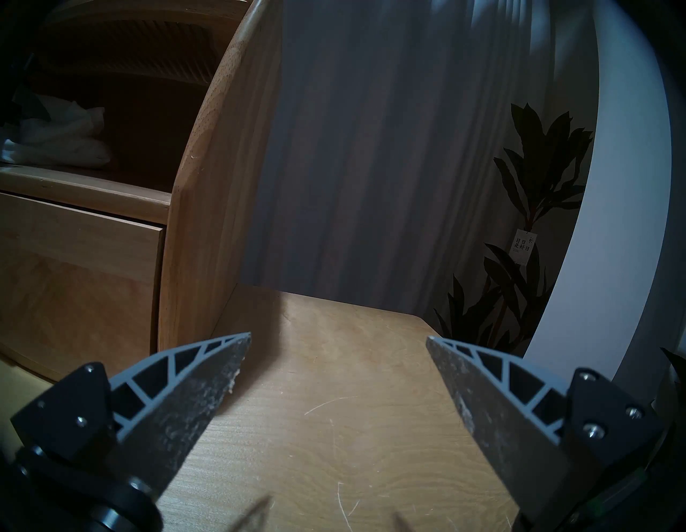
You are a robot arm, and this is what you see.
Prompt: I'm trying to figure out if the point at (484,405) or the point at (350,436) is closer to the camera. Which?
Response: the point at (484,405)

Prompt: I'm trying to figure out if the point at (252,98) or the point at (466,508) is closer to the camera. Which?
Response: the point at (466,508)

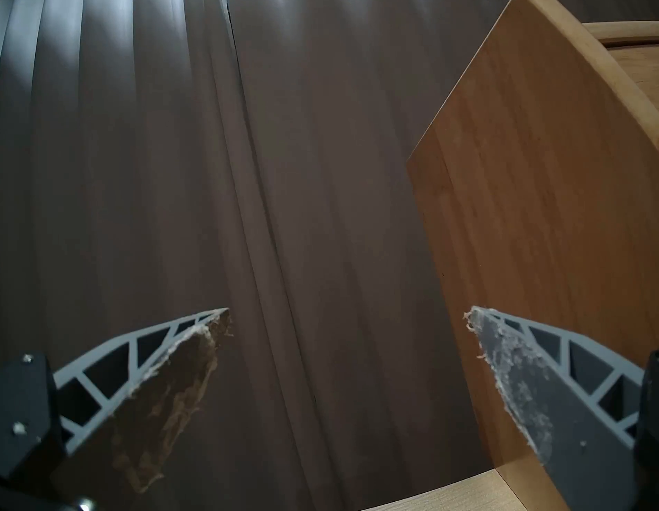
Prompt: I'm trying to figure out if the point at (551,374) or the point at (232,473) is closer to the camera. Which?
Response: the point at (551,374)

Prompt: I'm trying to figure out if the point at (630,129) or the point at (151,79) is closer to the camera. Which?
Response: the point at (630,129)

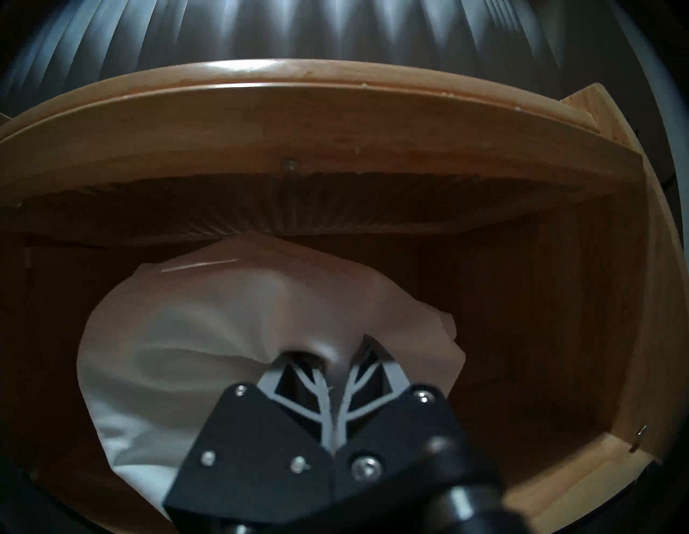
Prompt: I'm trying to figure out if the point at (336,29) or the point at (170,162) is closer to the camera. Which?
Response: the point at (170,162)

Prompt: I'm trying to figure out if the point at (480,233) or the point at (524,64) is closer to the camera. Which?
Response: the point at (480,233)

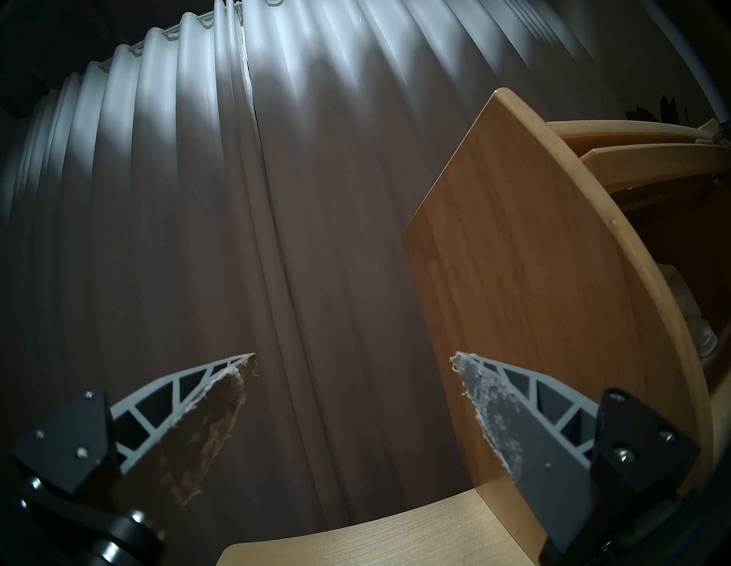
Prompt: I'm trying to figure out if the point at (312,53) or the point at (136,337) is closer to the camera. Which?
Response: the point at (136,337)

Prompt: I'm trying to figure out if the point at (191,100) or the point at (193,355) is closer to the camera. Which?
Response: the point at (193,355)

